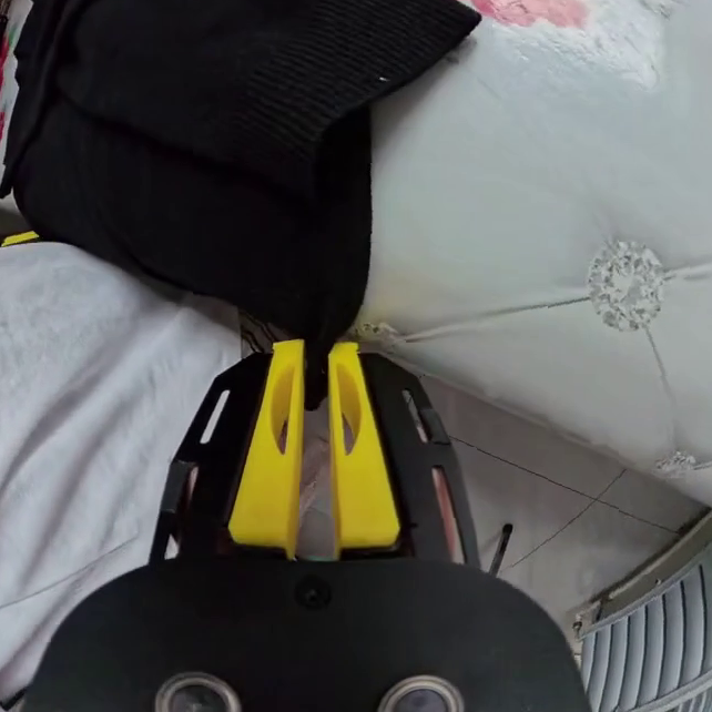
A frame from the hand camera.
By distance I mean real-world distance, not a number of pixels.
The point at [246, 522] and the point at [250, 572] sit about 15mm from each other.
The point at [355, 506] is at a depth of 65mm.
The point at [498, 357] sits 110mm from the camera.
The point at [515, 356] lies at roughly 107mm from the camera.
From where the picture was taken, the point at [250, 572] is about 45mm away.
